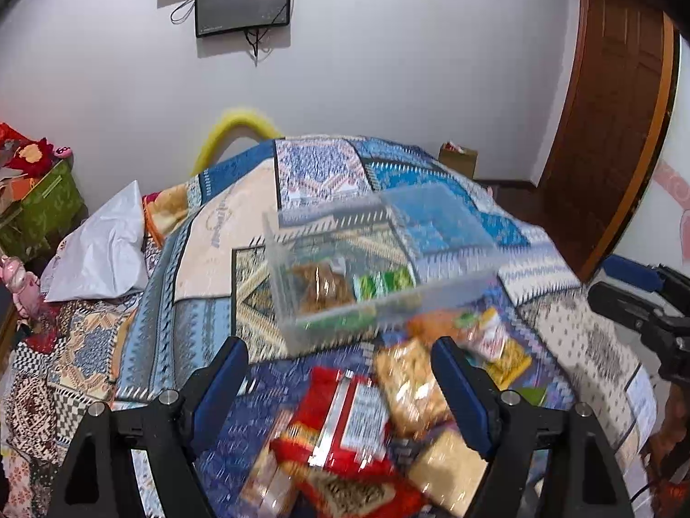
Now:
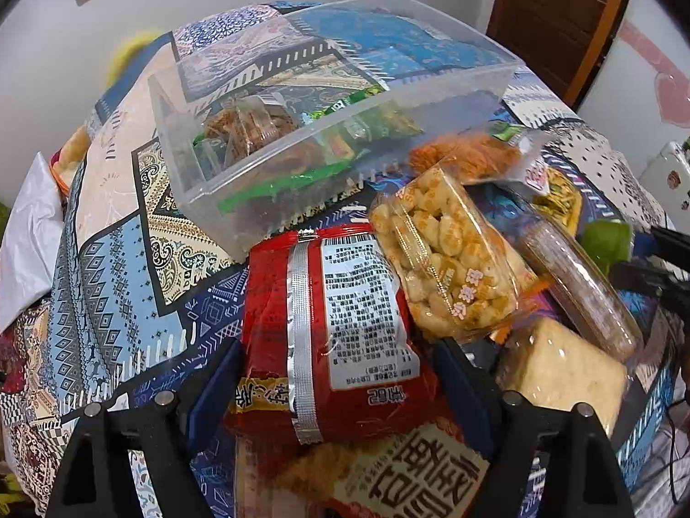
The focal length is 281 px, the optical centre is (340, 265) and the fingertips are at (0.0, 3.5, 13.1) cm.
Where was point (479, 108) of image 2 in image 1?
[472, 290]
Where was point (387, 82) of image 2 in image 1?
[416, 260]
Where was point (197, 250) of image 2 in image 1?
[268, 341]
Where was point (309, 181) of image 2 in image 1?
[347, 325]
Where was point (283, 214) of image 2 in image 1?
[326, 337]
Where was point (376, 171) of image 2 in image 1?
[388, 326]
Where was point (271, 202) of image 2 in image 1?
[321, 332]
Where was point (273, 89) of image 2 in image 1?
[340, 249]
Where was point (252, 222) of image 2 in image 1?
[307, 339]
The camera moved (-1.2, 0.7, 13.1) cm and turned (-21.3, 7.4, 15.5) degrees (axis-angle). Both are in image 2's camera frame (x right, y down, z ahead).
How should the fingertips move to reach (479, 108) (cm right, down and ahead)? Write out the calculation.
Match in image 1: (472, 290)
Lens distortion: too large to triangulate
Depth by eye ≈ 18.2 cm
Right of the camera ≈ 11.2 cm
Down from the camera ≈ -12.7 cm
From the fingertips = (right, down, depth) - fingertips = (11.2, -12.7, 18.2) - (0.0, 3.5, 13.1) = (11.2, -16.2, 5.1) cm
Is that point where the fingertips would close? no
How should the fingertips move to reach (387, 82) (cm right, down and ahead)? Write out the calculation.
Match in image 1: (416, 260)
Lens distortion: too large to triangulate
Depth by eye ≈ 22.3 cm
Right of the camera ≈ 4.4 cm
Down from the camera ≈ -17.3 cm
From the fingertips = (right, down, depth) - fingertips = (4.4, -17.3, 22.3) - (0.0, 3.5, 13.1) = (4.4, -20.8, 9.2) cm
Is that point where the fingertips would close? no
